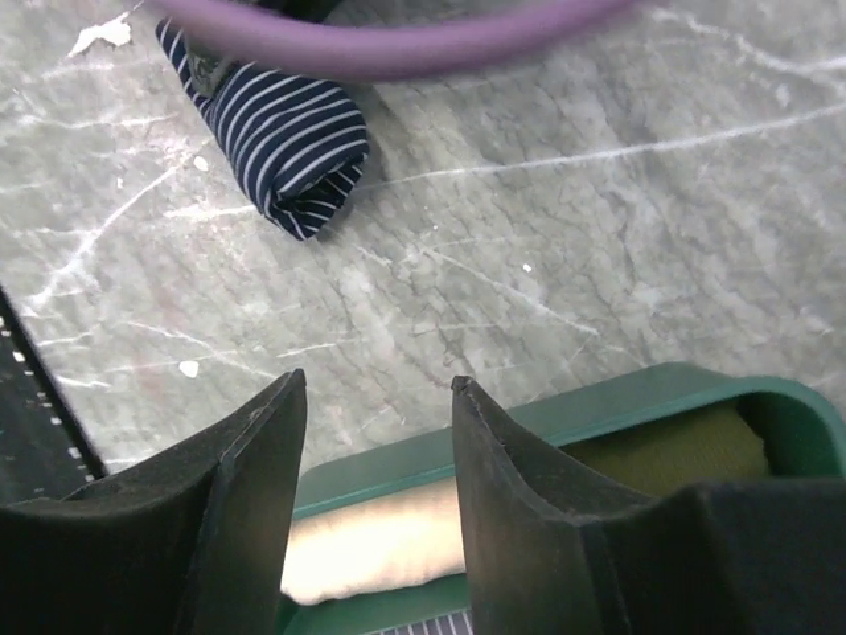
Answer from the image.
Question: If you guide a person facing the camera toward the navy white-striped underwear at pixel (x=283, y=119) by clock directions, with 12 straight ahead, is it closer to 3 o'clock or 9 o'clock?
(A) 9 o'clock
(B) 3 o'clock
Answer: (B)

Question: Placing a thin print of this photo face up on a lightbox and looking down, which side would the green tray at pixel (x=785, y=410) appear on: right or left?
(A) left
(B) right
Answer: (B)

